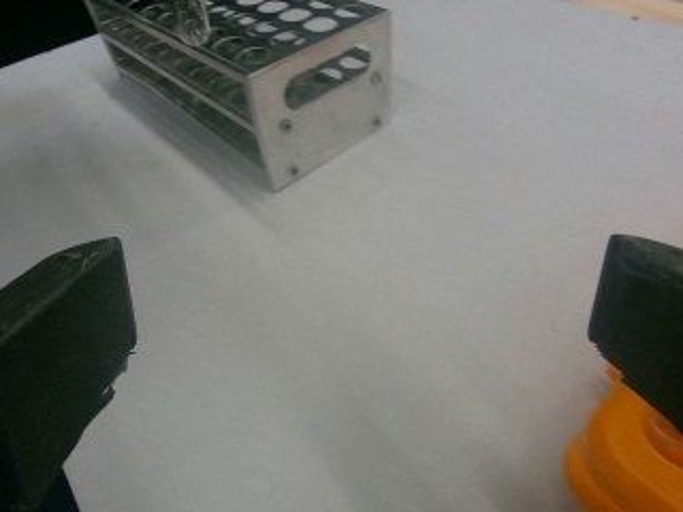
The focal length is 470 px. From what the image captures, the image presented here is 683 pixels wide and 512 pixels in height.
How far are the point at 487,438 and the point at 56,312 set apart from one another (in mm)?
156

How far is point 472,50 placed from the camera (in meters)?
0.377

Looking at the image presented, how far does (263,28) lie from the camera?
263 millimetres

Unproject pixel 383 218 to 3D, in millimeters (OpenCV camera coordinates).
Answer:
(23, -21, 257)

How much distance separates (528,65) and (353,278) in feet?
0.786

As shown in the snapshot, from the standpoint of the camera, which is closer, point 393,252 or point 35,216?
point 393,252

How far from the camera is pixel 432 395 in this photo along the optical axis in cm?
18.6

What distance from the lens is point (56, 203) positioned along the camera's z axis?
0.296 m

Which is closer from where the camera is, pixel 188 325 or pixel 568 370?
pixel 568 370

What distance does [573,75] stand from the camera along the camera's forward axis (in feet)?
1.102

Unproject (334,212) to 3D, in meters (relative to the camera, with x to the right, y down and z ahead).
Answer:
(-0.004, -0.025, 0.264)

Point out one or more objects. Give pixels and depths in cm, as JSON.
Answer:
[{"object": "metal rack", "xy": [304, 65], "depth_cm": 24.5}]

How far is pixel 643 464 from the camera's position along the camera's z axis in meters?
0.118

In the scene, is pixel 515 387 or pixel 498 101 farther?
pixel 498 101

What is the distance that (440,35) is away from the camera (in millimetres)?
401

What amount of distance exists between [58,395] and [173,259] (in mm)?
195

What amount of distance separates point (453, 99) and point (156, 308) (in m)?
0.242

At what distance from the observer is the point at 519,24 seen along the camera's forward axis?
40.0 cm
